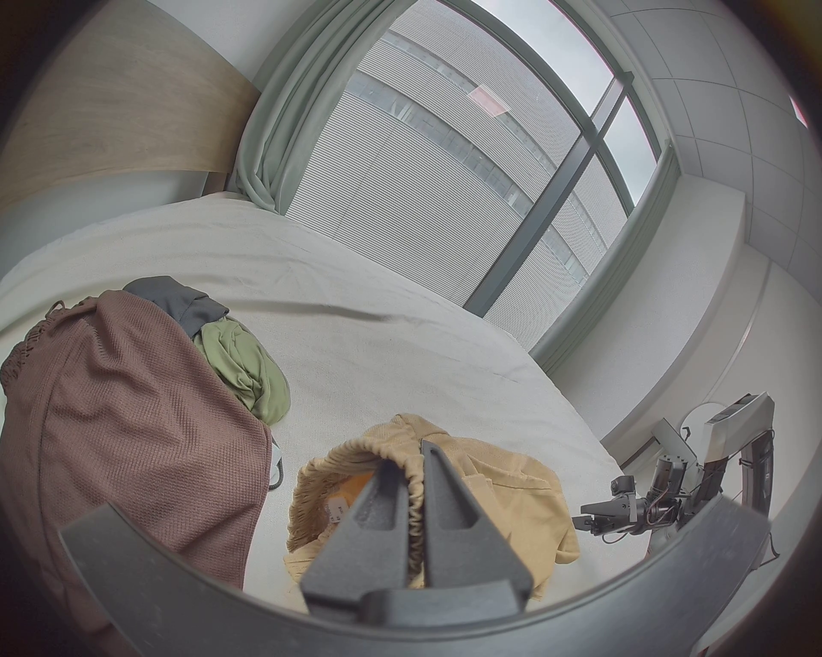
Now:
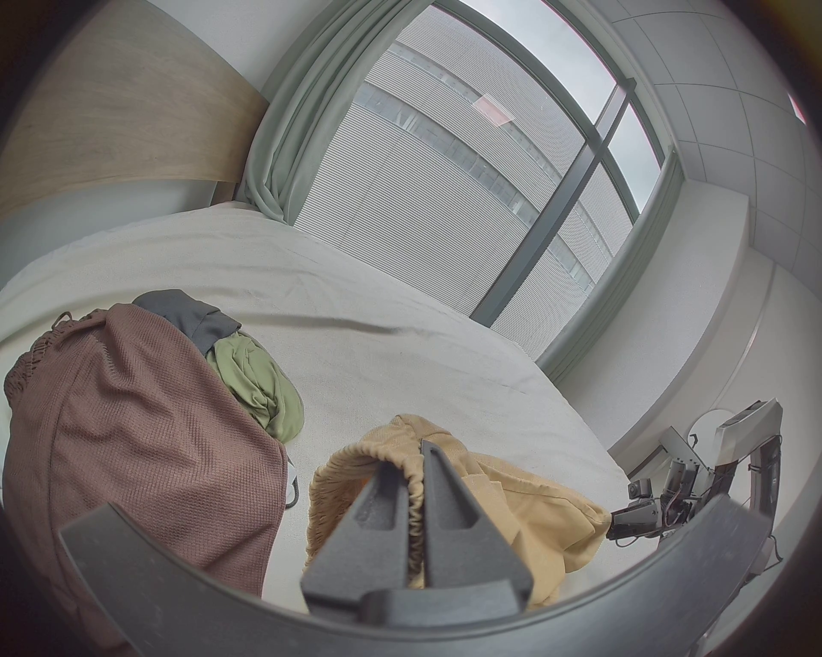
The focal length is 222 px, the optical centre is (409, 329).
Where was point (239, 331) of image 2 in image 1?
[227, 316]
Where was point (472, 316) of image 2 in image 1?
[464, 306]
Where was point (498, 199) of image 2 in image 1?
[493, 191]
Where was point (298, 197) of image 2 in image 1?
[289, 187]
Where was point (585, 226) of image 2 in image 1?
[581, 218]
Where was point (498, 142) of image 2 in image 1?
[493, 132]
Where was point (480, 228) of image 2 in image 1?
[474, 218]
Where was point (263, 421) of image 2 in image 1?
[249, 403]
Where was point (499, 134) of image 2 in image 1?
[495, 124]
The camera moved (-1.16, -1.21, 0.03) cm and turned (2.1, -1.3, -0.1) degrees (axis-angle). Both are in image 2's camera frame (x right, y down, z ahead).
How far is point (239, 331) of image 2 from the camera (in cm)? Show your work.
Match in image 1: (227, 316)
Lens distortion: too large to triangulate
Estimated depth ≈ 27.5 cm
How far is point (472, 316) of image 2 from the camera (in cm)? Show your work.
Match in image 1: (464, 306)
Lens distortion: small
Corrected for the turn = (464, 306) rotated by (-2.1, 1.3, 0.1) degrees = (469, 314)
Parallax in x = 469 − 472 = -3 px, too small to triangulate
Estimated depth ≈ 157.0 cm
